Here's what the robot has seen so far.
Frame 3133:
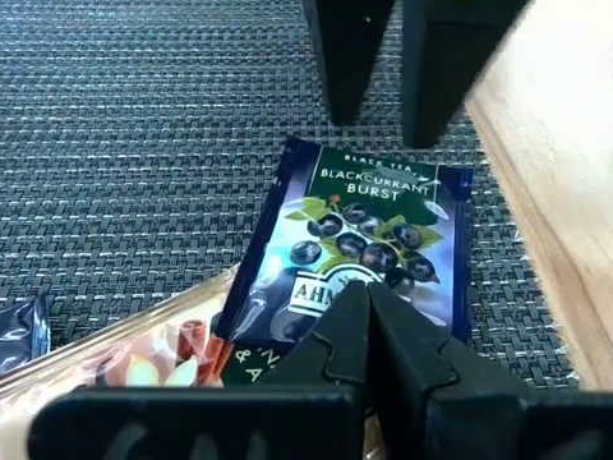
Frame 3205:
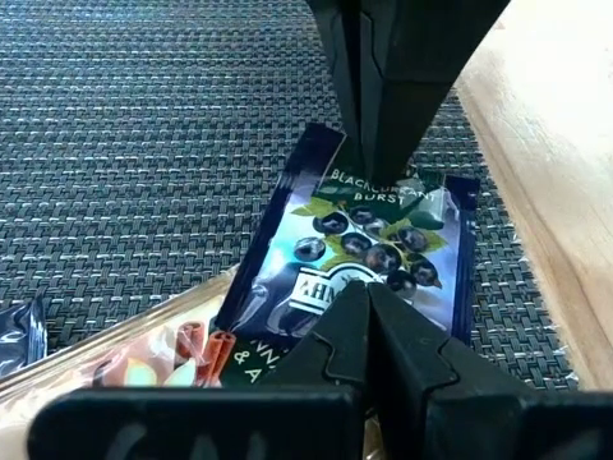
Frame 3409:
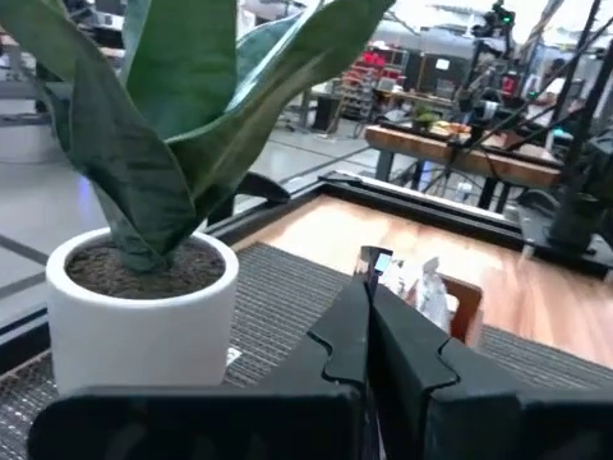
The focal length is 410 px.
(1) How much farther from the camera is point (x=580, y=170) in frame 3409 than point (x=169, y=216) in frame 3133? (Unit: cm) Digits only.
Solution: 31.9
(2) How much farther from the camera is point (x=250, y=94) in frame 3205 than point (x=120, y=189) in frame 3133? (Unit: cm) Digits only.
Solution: 3.7
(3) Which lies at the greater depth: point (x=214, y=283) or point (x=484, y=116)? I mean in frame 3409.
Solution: point (x=484, y=116)
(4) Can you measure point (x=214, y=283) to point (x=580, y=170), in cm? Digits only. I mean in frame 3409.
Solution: 50.7
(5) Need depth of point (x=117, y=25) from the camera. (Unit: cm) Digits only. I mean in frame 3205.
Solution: 27.9
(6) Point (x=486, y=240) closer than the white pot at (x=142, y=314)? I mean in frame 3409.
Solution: No.
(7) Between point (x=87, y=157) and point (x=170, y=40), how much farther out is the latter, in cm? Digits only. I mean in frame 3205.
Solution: 5.7
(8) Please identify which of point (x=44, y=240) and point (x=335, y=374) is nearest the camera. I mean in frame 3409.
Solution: point (x=335, y=374)
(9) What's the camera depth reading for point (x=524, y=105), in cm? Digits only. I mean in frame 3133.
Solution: 24.7
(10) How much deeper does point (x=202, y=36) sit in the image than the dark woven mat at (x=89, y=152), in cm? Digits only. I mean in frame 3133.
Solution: 5.5
